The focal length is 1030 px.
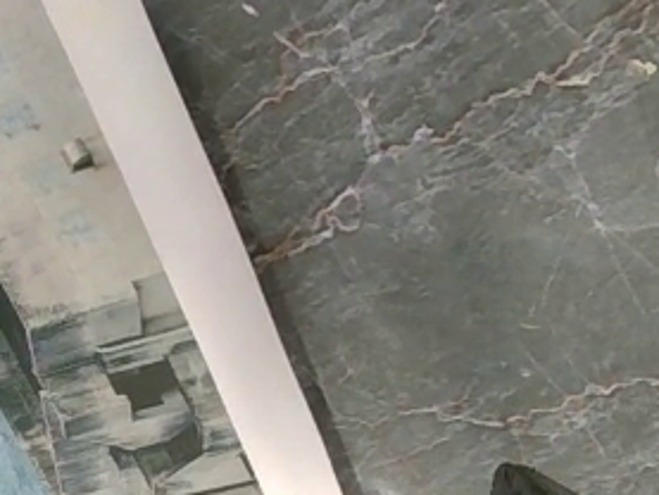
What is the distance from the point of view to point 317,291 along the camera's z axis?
167 millimetres

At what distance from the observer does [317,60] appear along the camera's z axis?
0.503 ft

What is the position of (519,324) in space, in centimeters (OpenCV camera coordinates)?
(2.9, 1.2, 16.5)

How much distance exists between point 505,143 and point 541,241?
1.6cm

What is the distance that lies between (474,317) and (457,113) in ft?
0.107

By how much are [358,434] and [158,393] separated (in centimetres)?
3.5

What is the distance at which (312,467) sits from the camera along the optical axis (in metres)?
0.174

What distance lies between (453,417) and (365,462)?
0.058ft

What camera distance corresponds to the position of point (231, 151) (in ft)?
0.525

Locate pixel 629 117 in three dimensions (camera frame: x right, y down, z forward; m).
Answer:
(0.041, -0.017, 0.151)

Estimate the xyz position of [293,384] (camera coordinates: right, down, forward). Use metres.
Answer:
(-0.006, 0.023, 0.169)

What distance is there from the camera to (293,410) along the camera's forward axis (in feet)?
0.559

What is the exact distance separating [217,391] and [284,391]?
0.011 m

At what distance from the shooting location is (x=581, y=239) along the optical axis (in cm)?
15.9

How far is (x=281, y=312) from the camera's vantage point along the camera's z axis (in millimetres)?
169

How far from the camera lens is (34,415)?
178mm

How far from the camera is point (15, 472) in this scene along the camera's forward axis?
0.603 ft
